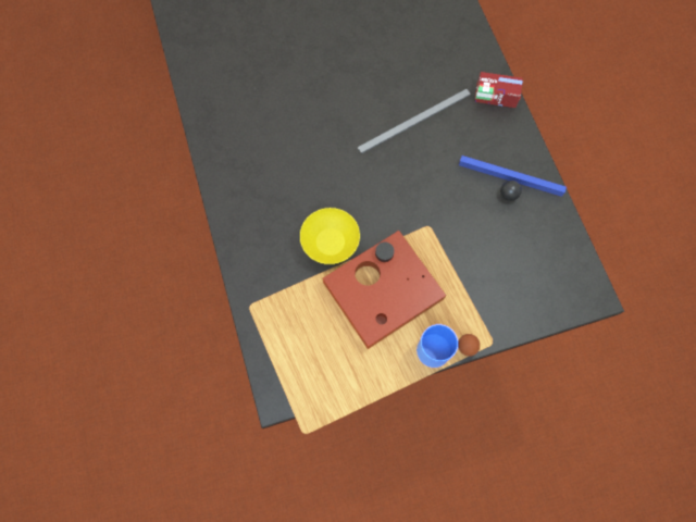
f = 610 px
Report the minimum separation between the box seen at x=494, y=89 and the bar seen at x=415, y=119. About 0.5 inches
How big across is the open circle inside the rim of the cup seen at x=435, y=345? About 2.4 inches
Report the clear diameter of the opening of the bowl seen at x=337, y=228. About 4.3 inches
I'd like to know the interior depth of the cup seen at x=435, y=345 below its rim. About 2.9 inches
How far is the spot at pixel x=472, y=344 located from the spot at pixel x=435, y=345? About 2.7 inches
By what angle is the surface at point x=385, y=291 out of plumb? About 90 degrees
